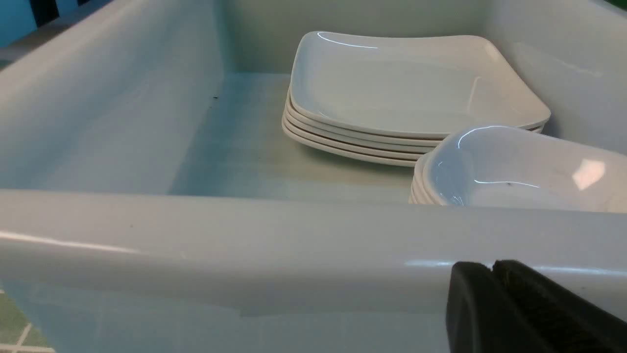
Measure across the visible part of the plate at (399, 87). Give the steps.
Physical span ≈ 23.4 cm
Opposite edges: (291, 83), (529, 89)
Span in the image = √((529 - 291)² + (89 - 83)²) = 238 px
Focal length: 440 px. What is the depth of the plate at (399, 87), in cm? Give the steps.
Distance = focal length × physical span / span in the image = 440 × 23.4 / 238 = 43.3 cm
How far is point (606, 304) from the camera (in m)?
0.12
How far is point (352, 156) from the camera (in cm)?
39.6
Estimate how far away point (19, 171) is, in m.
0.21
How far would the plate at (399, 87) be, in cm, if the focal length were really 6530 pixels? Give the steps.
Distance = focal length × physical span / span in the image = 6530 × 23.4 / 238 = 642.0 cm
